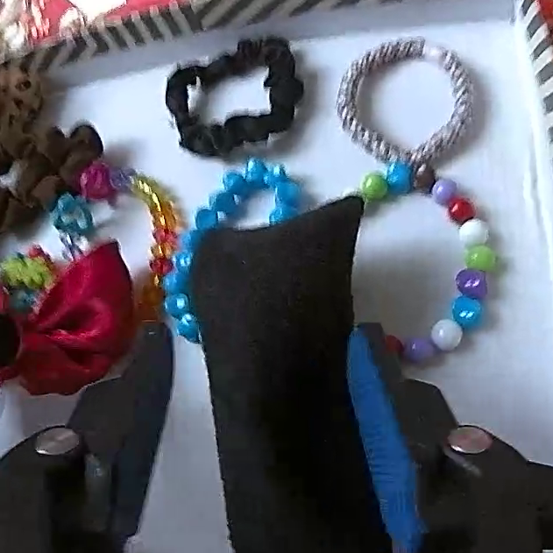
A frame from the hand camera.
In reality, the black scrunchie at (201,138) is 5.7cm wide.
The distance between the lens and the black scrunchie at (201,138) is 22.6cm.
Of the black velvet cushion at (273,297) and the red bow at (74,336), the one farther from the camera is the red bow.
